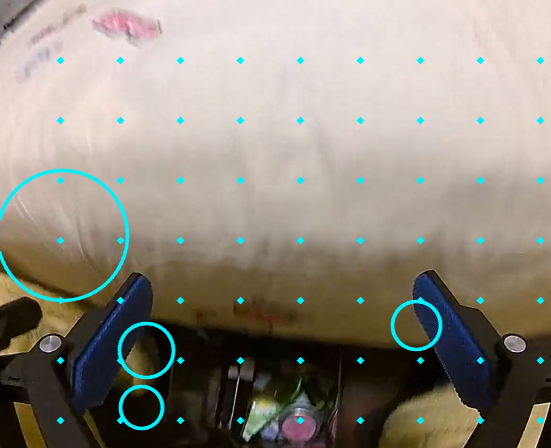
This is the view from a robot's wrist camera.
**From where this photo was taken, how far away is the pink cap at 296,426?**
43.9cm

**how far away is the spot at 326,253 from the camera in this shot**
14.6cm

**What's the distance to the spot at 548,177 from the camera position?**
10.4cm

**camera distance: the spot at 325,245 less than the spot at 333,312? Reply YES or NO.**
YES

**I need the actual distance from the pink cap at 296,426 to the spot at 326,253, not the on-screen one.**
42.4cm

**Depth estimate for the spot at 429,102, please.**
12.6cm

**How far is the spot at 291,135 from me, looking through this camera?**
13.9cm

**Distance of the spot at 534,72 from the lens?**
11.8cm

